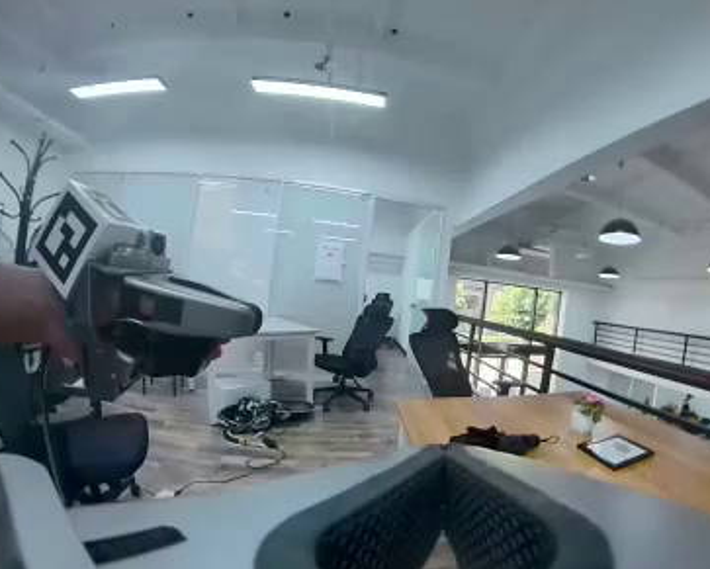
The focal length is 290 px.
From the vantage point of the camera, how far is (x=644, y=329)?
4.658m

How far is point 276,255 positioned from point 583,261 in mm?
6608

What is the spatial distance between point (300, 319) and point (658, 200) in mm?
6293

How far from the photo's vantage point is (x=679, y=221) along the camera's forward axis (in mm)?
3605

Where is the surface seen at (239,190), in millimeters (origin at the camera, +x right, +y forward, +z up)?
(-1450, 3684, 1144)

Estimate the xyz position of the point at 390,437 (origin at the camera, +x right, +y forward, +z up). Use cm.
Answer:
(24.2, 227.3, -126.5)

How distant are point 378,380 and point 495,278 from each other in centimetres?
397.0

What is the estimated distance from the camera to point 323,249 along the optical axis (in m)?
3.684

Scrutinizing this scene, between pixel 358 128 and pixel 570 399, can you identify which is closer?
pixel 570 399

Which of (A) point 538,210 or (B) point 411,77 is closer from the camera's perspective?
(B) point 411,77

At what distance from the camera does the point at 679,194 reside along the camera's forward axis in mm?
2952

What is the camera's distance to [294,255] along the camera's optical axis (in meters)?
3.669

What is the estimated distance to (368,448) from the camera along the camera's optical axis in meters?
2.065

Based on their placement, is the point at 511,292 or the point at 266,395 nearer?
the point at 266,395

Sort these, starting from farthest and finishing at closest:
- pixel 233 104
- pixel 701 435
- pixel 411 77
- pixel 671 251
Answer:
pixel 671 251 → pixel 233 104 → pixel 411 77 → pixel 701 435

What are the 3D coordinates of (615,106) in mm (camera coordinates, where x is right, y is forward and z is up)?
(1362, 1098, 1065)

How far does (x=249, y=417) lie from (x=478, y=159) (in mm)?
3598

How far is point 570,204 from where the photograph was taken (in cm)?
484.6

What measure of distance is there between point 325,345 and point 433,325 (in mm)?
1592

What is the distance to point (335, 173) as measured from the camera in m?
3.691

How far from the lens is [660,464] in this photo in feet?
1.443

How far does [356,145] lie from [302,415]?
3.155 m

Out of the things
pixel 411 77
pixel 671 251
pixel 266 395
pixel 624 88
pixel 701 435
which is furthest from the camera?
pixel 671 251
